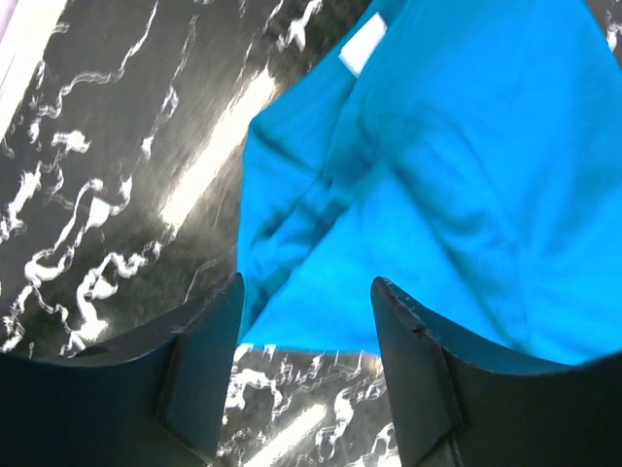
Which half of the picture (left or right) would you mask so that the part of the teal cloth at 454,172 stays visible?
(A) right
(B) left
Answer: (B) left
Would tapping the teal cloth at 454,172 from the left move it closer to the middle of the image?
(A) no
(B) yes
Answer: (A) no
